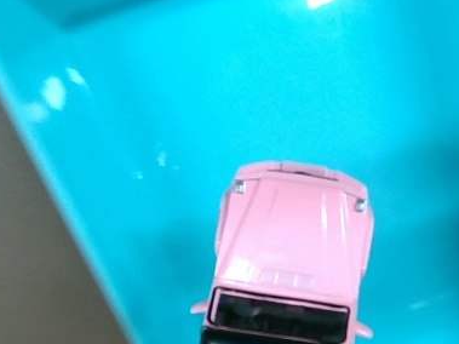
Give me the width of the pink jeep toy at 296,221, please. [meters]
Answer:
Approximately 0.048 meters.
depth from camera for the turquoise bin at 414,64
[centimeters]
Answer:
Approximately 29.3 centimeters.
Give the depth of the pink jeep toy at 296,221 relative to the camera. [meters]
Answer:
Approximately 0.146 meters.
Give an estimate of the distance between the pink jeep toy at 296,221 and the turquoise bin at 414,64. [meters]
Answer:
Approximately 0.192 meters.
